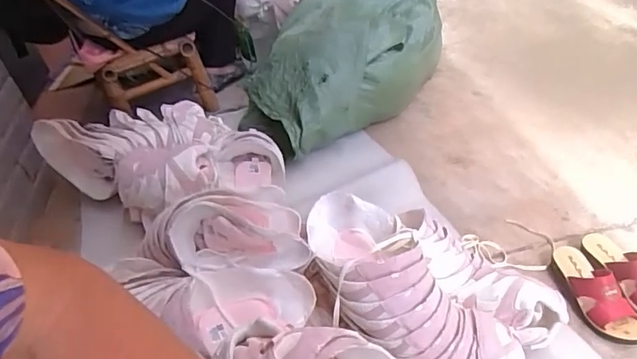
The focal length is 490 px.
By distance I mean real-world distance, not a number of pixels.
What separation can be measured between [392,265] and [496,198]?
21.44 inches

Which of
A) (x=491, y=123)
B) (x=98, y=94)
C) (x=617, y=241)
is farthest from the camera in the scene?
(x=98, y=94)

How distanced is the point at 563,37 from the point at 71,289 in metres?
1.99

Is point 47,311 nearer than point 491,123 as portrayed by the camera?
Yes

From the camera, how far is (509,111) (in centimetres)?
143.0

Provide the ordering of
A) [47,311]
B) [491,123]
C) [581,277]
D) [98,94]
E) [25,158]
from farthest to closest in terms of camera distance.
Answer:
[98,94] > [491,123] > [25,158] > [581,277] > [47,311]

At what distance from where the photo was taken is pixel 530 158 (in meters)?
1.27

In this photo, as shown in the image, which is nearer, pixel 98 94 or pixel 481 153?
pixel 481 153

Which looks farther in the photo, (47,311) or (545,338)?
(545,338)

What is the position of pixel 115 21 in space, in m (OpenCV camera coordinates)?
(-0.517, -0.405, 1.338)

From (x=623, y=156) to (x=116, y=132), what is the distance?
129.3 cm

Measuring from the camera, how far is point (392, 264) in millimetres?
718

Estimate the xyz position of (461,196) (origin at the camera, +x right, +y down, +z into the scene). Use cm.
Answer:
(35.0, 4.1, 117.4)

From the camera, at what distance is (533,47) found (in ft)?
5.96

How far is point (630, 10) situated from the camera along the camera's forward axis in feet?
6.39

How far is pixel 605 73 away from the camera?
1.57 meters

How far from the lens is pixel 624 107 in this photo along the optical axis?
1384 millimetres

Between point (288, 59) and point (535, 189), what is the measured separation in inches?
28.29

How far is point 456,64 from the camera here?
172.5 cm

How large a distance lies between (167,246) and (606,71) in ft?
4.93

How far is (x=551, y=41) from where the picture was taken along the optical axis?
1.83 metres

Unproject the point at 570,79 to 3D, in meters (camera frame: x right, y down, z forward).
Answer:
(0.833, -0.332, 1.568)

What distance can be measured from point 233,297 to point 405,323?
27.2 centimetres
